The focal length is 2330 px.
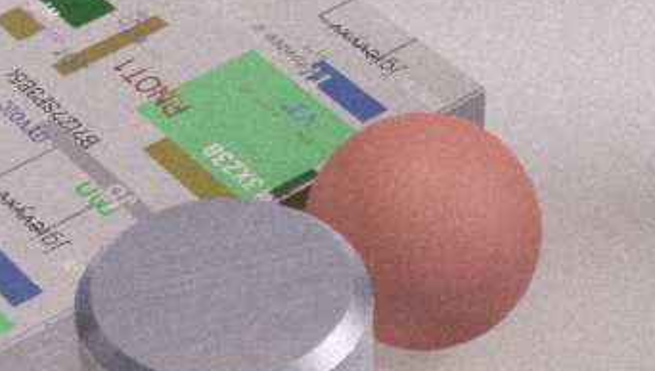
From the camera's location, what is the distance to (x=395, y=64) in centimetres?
71.3

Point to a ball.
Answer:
[433,226]

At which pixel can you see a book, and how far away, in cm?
(79, 148), 68.7 cm

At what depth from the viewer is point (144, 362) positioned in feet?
1.619

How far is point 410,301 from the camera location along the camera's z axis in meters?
0.626

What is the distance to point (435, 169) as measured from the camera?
0.625 meters

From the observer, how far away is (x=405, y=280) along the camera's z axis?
0.623m
